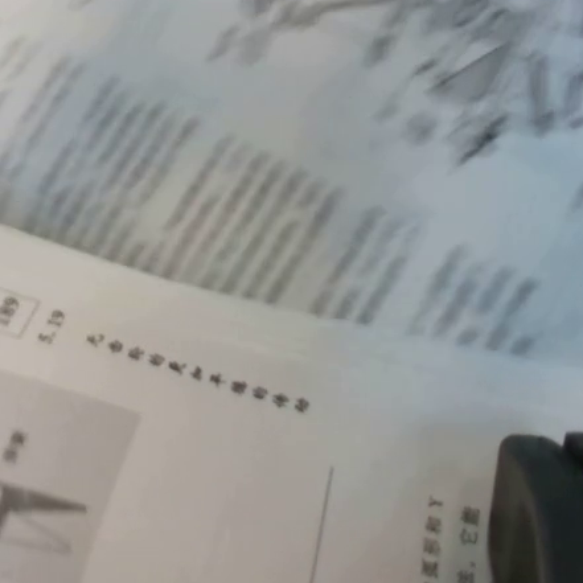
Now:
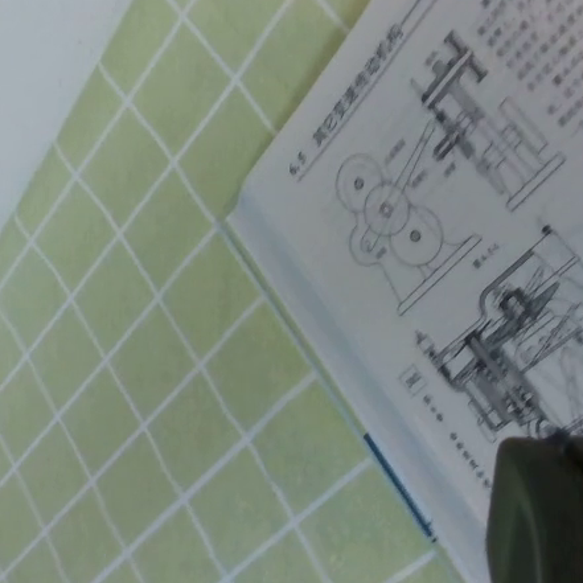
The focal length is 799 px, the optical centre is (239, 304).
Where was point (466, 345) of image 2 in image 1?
out of view
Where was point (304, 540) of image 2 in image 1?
out of view
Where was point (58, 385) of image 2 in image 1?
out of view
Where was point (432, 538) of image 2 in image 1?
out of view
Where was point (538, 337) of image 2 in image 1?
out of view
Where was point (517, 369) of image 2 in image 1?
out of view
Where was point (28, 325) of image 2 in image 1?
out of view
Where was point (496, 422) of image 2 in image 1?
out of view
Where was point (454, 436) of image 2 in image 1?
out of view
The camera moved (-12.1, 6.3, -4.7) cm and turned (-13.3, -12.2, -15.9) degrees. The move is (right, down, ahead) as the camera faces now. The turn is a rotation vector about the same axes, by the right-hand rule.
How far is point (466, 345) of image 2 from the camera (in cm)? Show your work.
In image 1: out of view, so can't triangulate
Estimated depth ≈ 28.9 cm
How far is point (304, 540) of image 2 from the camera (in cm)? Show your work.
In image 1: out of view, so can't triangulate
Estimated depth ≈ 34.1 cm
